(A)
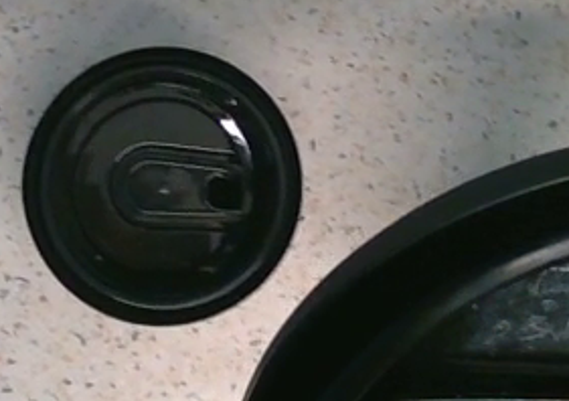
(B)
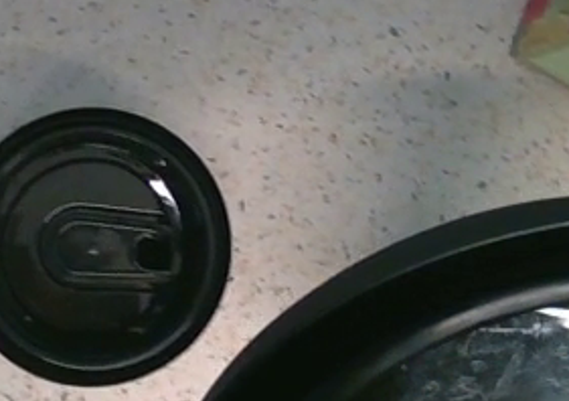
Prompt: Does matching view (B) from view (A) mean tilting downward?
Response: No

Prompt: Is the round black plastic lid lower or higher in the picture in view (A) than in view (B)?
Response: Higher

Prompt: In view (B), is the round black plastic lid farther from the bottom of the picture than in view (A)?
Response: No

